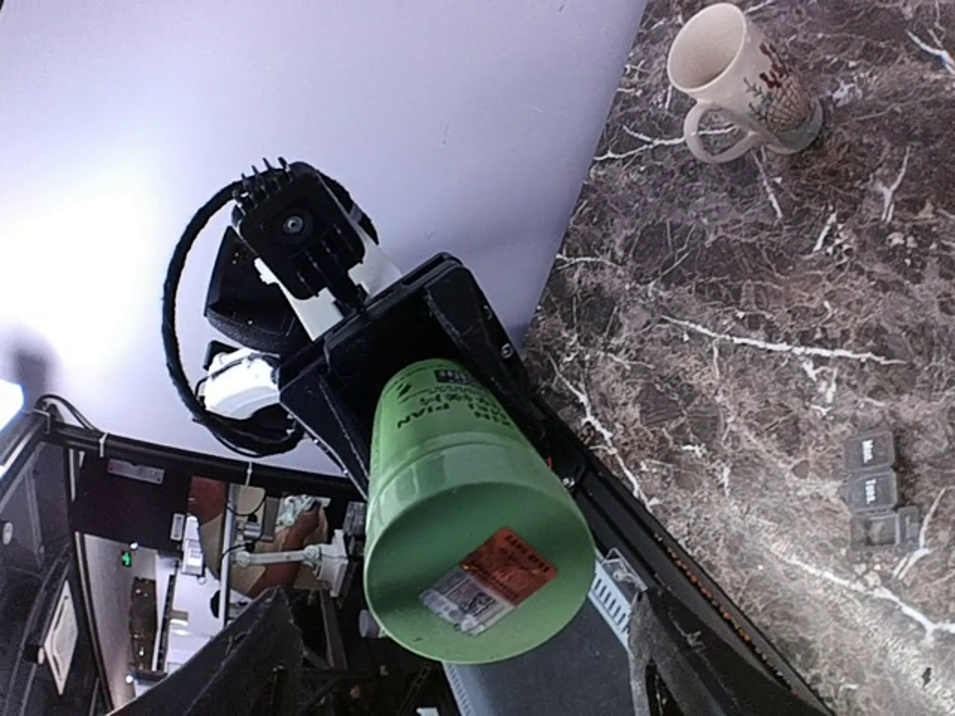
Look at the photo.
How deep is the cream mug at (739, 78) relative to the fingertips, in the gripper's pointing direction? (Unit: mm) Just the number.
322
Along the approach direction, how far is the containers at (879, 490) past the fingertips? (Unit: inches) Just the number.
5.4
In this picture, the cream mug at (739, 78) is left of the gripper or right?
right
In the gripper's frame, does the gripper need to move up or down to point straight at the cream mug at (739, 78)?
up
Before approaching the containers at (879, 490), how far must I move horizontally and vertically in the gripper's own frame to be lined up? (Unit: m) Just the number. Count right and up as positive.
+0.283, -0.106
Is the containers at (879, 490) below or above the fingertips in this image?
above
